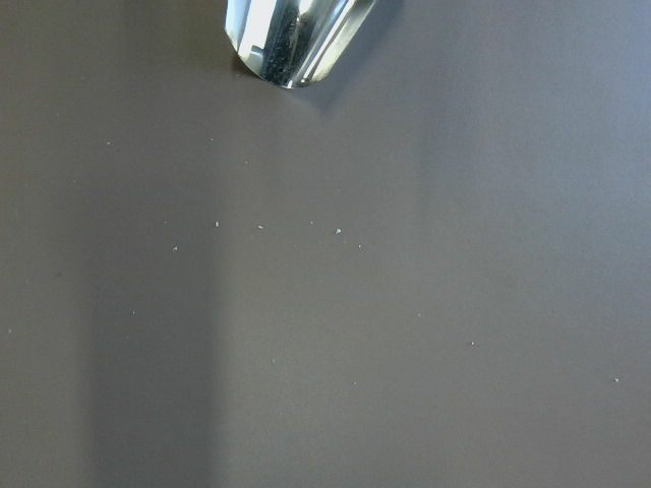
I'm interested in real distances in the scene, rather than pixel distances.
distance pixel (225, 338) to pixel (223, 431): 2.6 inches
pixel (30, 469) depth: 12.5 inches
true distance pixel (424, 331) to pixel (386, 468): 3.9 inches
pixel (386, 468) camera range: 12.7 inches
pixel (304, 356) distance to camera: 12.3 inches
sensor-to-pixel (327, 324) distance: 12.2 inches
